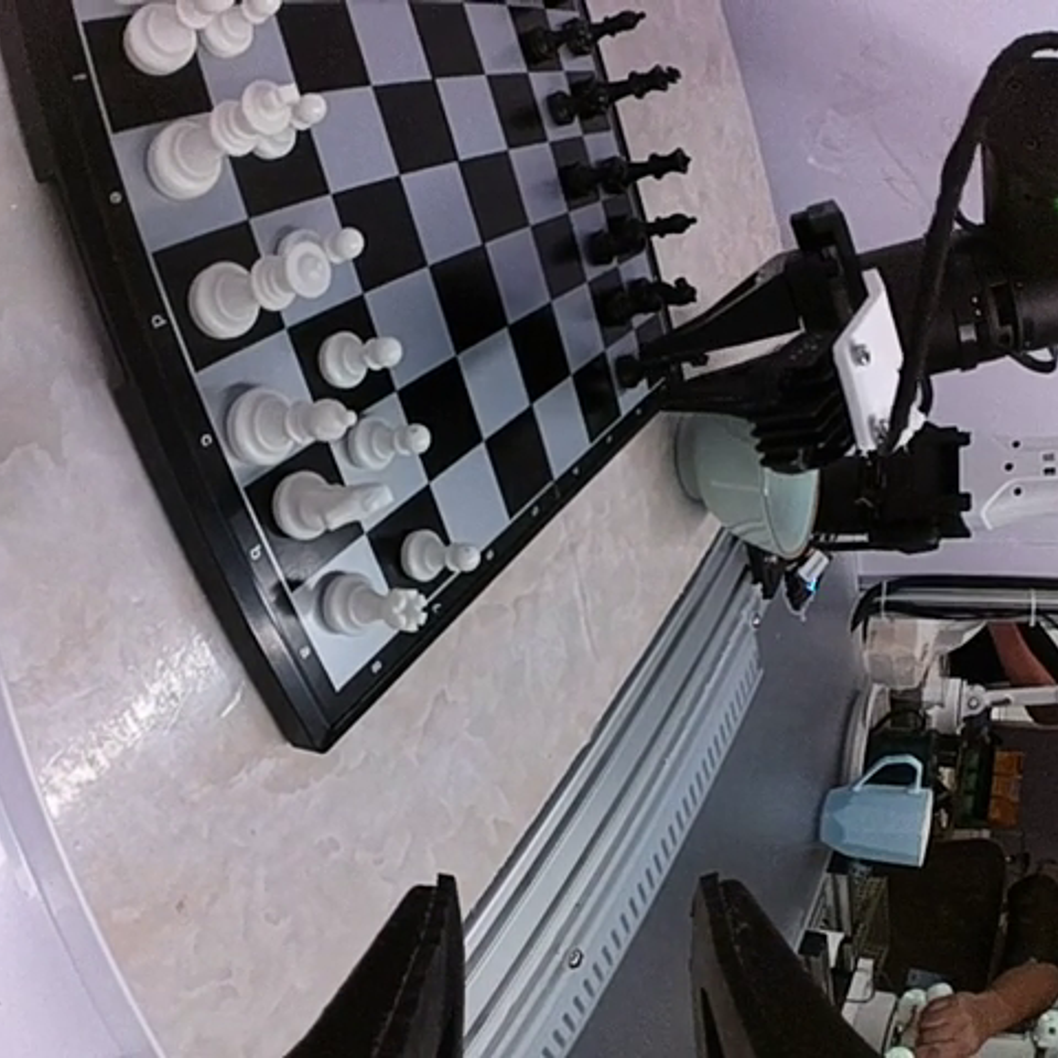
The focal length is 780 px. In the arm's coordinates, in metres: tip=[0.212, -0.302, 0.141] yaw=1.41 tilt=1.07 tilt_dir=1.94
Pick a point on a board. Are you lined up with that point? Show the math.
Board: pixel (435, 155)
Going straight down, the gripper lands at: (115, 747)
Gap right in the picture ≈ 0.099 m
Gap up in the picture ≈ 0.180 m
Picture right, in the arm's axes = (cos(yaw), sin(yaw)) = (cos(1.41), sin(1.41)) = (0.160, 0.987)
Picture up, in the arm's axes = (-sin(yaw), cos(yaw)) = (-0.987, 0.160)
Move = gap right × picture right + gap up × picture up = 0.099 × (0.160, 0.987) + 0.180 × (-0.987, 0.160) = (-0.162, 0.127) m
New position = tip + move = (0.212, -0.302) + (-0.162, 0.127) = (0.050, -0.175) m
Distance to move = √((-0.162)² + 0.127²) = 0.206 m
Lined up (within 0.02 m)? 0.206 ≥ 0.02, so no
